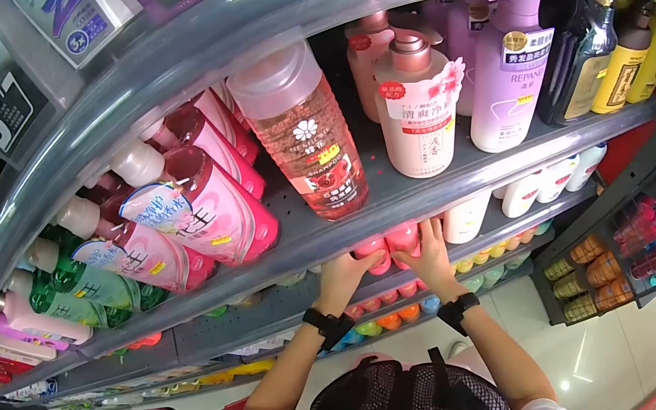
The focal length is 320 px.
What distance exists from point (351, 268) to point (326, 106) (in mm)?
307

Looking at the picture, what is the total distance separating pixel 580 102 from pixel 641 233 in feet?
1.57

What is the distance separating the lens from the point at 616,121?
12.39 inches

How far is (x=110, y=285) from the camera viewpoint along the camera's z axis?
1.028 feet

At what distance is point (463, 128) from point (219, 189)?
0.940ft

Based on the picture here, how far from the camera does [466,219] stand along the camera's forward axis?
1.789ft

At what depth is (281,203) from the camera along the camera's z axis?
1.347 ft

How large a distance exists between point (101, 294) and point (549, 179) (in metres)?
0.78

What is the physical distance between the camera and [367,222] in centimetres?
36.9

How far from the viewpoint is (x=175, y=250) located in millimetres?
320

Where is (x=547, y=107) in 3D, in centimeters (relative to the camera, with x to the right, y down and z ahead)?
(28.5, -14.1, 33.4)

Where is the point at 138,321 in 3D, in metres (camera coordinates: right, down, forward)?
(-0.315, 0.174, 0.420)

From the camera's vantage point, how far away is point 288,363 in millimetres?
412

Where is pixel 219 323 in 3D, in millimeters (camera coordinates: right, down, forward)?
(-279, 286, 721)

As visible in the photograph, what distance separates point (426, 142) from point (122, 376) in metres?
1.17

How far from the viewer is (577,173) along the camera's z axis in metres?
0.53

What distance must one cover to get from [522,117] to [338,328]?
39.9cm

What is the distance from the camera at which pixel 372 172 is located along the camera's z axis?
0.38m
